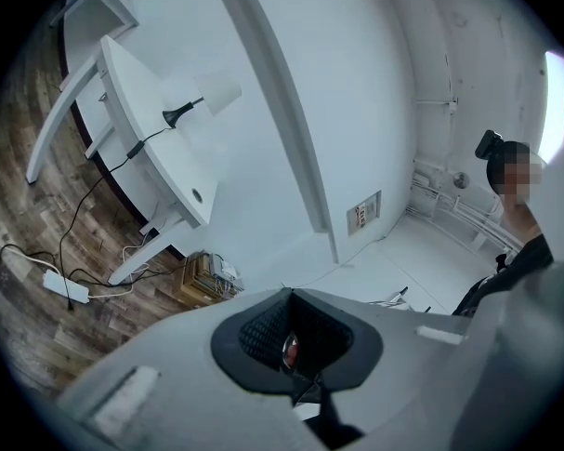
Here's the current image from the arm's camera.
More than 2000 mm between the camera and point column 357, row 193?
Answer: no
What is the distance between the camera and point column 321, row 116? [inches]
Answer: 30.7 in, roughly.
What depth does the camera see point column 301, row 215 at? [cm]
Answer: Its depth is about 132.4 cm.
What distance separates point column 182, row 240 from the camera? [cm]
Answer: 104.3 cm or so.
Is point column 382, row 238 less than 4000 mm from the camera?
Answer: yes
